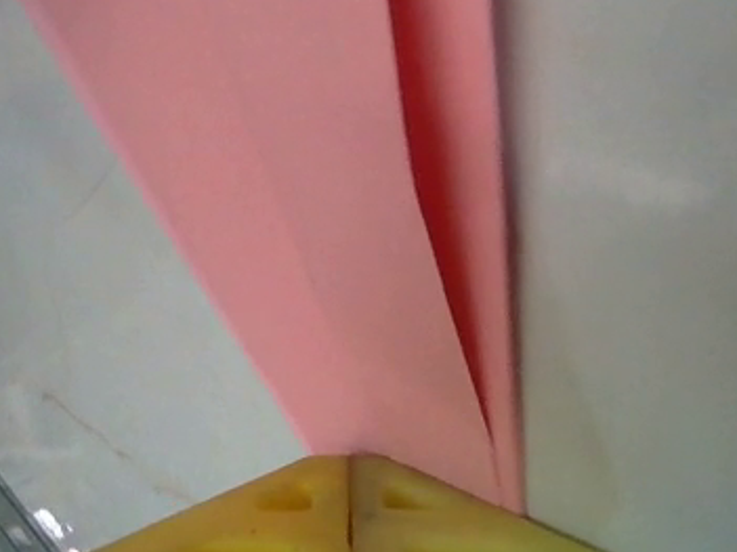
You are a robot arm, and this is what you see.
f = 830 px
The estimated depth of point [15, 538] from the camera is 270mm.
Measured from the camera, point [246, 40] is 81mm away.
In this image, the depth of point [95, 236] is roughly 130mm.
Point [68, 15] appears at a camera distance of 108mm.
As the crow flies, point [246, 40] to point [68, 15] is 41mm.
